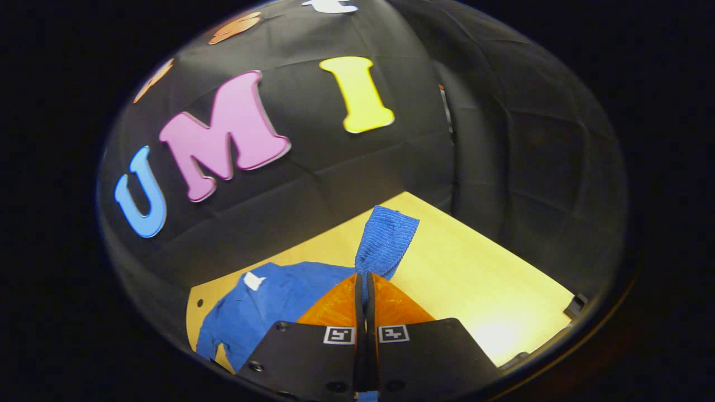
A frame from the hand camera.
(1) Tell me the distance from the viewpoint to the counter located at <475, 267>. (Unit: centimetres) Return JSON.
Solution: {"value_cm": 31.2}
(2) Which one's nearer, the point at <430, 264> or the point at <495, 287>? Return JSON.
Solution: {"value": "point at <495, 287>"}
(3) Looking at this photo, is the point at <378, 77> or the point at <500, 184> farther from where the picture was taken? Return JSON.
Solution: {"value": "point at <500, 184>"}
(4) What's the depth to the point at <468, 298> in centimetres? Return JSON.
Solution: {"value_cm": 25.8}
